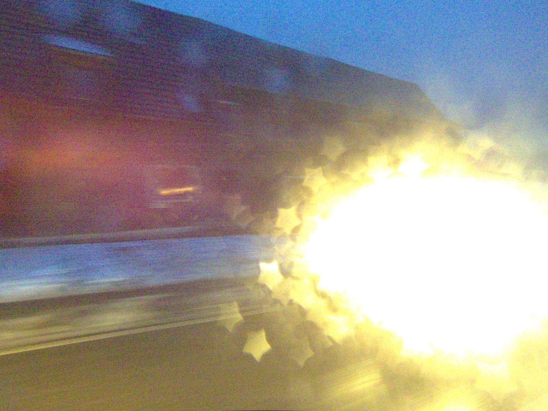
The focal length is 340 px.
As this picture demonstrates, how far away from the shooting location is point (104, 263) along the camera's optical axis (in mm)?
7455

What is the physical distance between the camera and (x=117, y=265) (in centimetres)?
710

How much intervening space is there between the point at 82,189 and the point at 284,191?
8182 mm

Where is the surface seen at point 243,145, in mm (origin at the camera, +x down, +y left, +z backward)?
(-2414, 1289, -14158)

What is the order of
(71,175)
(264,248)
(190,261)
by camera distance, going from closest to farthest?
(190,261)
(264,248)
(71,175)

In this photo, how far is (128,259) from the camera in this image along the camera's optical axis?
779cm

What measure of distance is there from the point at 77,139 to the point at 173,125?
3198 mm

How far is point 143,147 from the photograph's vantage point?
1172cm

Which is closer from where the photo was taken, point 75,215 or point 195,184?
point 75,215

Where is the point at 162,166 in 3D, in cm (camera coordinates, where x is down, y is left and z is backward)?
(-137, 407, -1220)

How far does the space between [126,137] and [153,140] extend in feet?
3.03

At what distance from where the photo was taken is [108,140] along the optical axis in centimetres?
1105

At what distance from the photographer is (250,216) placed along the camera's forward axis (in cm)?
1459

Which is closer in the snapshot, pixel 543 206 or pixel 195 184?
pixel 543 206

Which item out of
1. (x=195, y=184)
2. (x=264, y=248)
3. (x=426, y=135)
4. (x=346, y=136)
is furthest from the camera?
(x=426, y=135)

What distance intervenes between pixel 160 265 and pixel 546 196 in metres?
7.01

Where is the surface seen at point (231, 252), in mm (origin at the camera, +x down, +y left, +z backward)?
(1215, 1144, -9018)

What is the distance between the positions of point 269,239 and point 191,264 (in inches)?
170

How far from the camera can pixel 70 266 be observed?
7.08 meters

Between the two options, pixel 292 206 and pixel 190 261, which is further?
pixel 292 206

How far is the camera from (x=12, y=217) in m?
9.72

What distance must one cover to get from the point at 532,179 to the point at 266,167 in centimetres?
1063

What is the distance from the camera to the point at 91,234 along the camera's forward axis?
1085cm
